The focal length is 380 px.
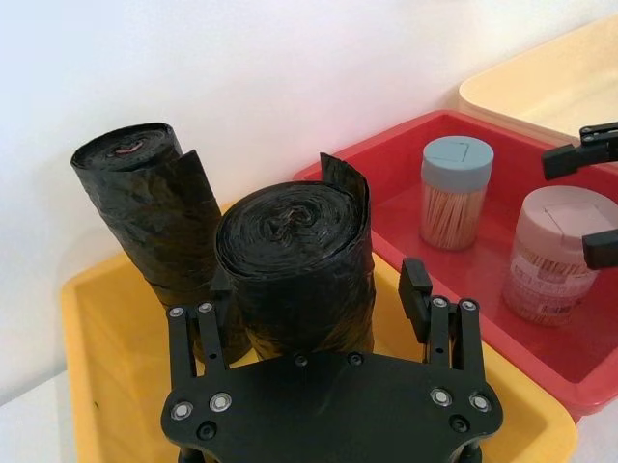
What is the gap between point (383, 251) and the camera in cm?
23.6

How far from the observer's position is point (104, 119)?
0.731 ft

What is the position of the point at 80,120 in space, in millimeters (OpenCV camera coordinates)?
(-130, -65, 216)

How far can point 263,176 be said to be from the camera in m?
0.307

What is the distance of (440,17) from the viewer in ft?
1.146

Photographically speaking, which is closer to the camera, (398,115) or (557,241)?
(557,241)

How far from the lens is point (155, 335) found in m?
0.290

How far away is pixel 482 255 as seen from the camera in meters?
0.315

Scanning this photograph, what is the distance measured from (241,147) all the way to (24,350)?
0.211 meters

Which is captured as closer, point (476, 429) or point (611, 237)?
point (476, 429)

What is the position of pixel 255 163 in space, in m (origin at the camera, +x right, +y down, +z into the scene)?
(-0.041, -0.054, 0.298)

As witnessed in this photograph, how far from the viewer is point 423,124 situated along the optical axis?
36.4cm

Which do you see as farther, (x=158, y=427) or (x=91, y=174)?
(x=158, y=427)

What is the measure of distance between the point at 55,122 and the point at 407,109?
0.975 feet

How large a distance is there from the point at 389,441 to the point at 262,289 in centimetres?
5.1

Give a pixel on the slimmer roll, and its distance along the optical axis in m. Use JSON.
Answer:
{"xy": [145, 192], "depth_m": 0.169}

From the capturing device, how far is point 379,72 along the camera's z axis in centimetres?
33.6

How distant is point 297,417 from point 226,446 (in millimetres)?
20
